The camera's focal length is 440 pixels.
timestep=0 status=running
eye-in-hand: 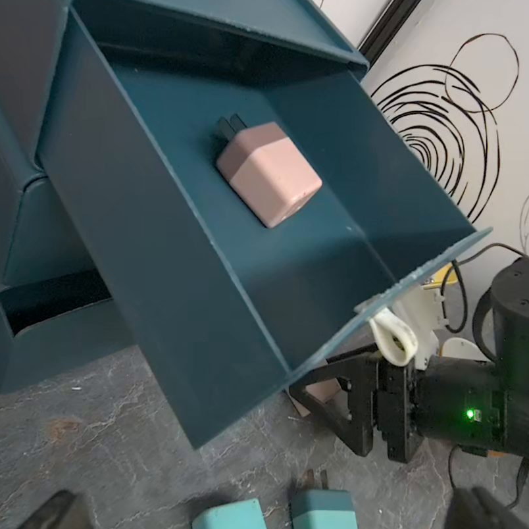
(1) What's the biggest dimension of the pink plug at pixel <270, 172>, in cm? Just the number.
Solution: 6.6
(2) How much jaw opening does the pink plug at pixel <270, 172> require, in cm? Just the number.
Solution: 4.3
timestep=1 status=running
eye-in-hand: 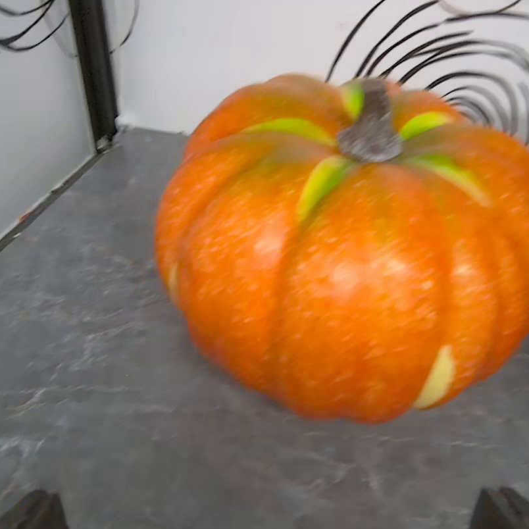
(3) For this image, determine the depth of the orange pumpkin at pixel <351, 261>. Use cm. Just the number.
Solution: 18.1
